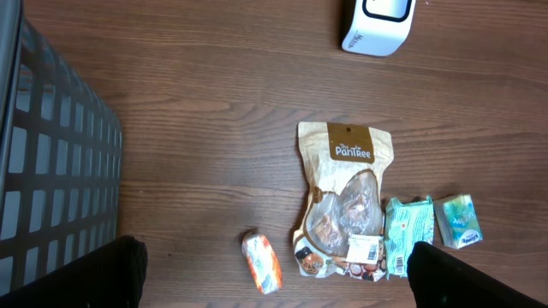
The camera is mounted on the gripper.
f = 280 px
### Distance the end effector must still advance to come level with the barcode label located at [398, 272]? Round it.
Approximately 9 in

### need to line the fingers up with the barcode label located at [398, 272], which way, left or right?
Right

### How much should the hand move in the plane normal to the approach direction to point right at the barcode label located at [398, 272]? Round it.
7 in to the right / 10 in down

